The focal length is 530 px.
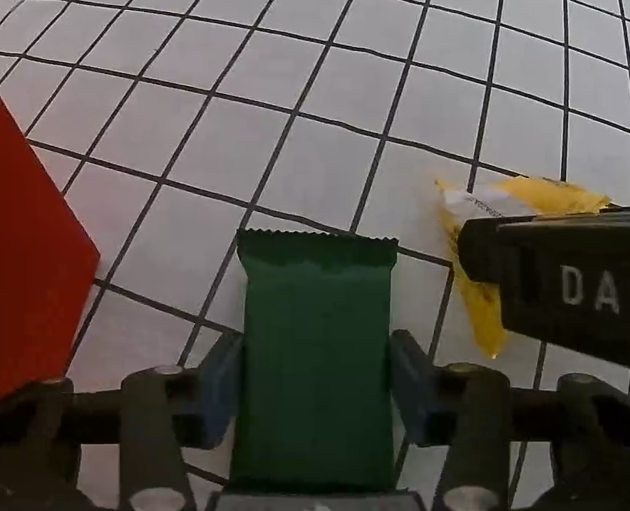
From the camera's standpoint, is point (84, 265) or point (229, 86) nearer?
point (84, 265)

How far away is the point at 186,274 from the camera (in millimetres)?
181

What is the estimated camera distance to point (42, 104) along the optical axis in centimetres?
21.7

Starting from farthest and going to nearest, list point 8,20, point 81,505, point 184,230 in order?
point 8,20, point 184,230, point 81,505

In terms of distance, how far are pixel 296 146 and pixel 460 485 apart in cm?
15.9

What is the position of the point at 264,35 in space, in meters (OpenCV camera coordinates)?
(-0.024, -0.103, 0.234)

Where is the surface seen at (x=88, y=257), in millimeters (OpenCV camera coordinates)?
(-77, 1, 170)

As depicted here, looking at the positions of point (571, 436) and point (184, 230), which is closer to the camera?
point (571, 436)

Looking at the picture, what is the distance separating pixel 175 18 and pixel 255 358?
7.11 inches

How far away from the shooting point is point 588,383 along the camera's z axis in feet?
0.302

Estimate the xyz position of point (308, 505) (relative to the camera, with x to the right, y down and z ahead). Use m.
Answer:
(-0.001, 0.032, 0.062)

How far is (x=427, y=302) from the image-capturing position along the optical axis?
176 mm

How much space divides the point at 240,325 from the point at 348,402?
4.8 centimetres

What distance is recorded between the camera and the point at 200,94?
217 millimetres

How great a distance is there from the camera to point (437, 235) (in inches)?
7.38

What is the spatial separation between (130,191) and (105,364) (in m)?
0.068

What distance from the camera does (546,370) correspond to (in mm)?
164

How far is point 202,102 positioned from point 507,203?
131mm

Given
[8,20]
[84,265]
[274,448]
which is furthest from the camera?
[8,20]

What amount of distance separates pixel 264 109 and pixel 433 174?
0.074 m

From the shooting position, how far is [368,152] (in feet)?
0.668

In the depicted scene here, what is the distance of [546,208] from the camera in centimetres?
14.7

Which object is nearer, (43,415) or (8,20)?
(43,415)
